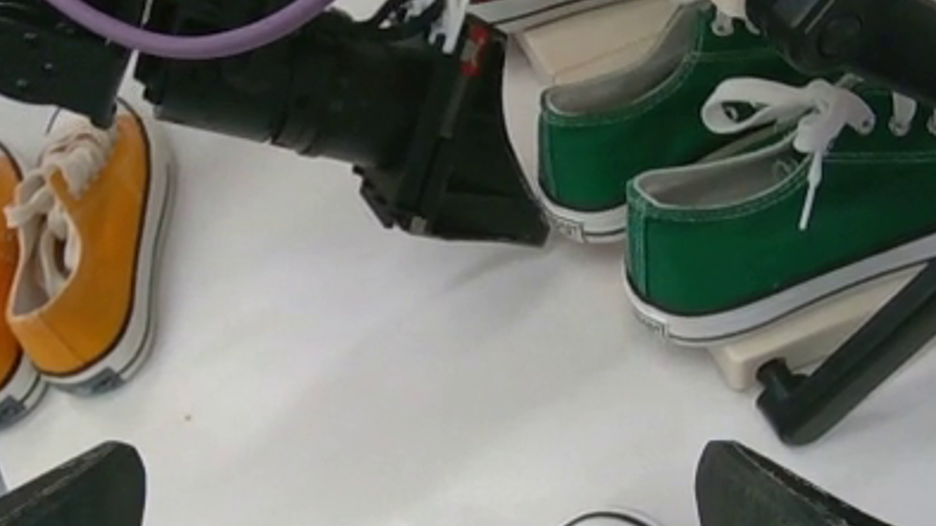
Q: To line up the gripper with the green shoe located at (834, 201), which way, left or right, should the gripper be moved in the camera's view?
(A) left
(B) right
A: B
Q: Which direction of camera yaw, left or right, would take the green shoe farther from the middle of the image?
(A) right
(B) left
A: B
